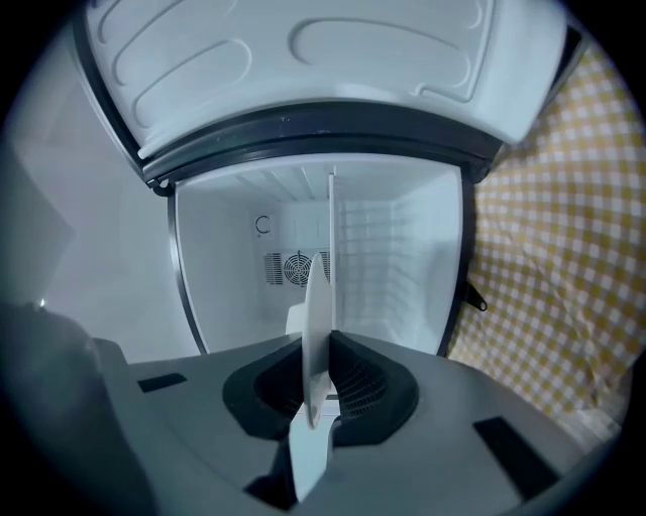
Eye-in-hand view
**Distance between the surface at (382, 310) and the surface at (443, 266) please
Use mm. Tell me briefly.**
The 3D distance between the surface at (382, 310) and the surface at (443, 266) comes to 249 mm.

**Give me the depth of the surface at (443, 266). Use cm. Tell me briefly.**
The distance from the camera to the surface at (443, 266) is 19.7 cm.

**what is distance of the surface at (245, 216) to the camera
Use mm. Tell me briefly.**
Relative to the camera, the surface at (245, 216) sits at a depth of 351 mm.

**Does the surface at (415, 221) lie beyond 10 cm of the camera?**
yes

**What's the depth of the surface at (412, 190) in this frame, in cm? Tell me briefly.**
The surface at (412, 190) appears at a camera distance of 24.8 cm.

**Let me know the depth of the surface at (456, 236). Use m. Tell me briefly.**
The surface at (456, 236) appears at a camera distance of 0.167 m.

